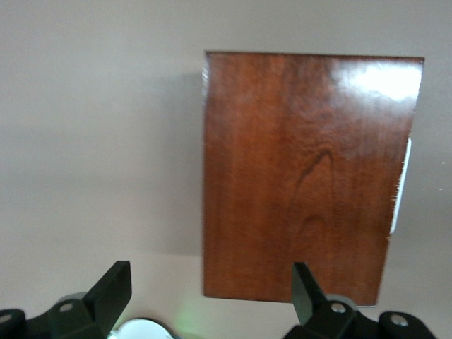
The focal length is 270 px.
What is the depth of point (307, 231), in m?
0.371
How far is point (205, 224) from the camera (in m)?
0.379
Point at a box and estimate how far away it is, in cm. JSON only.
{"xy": [304, 176], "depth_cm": 35.4}
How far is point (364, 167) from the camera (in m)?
0.347
